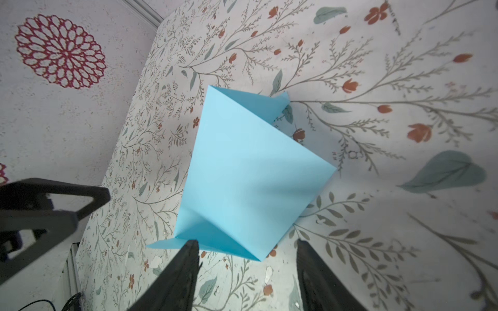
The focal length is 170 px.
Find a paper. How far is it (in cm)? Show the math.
Pixel: (256, 177)
Edge pixels: (191, 160), (307, 204)
Span in pixels = sqrt((307 - 191)**2 + (204 - 160)**2) = 124 px
True span ~ 10.0 cm
Distance = focal length * true span / span in pixels = 170 * 10.0 / 124 = 13.7 cm
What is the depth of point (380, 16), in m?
0.140
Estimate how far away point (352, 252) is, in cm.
11.2
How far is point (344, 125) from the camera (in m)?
0.135
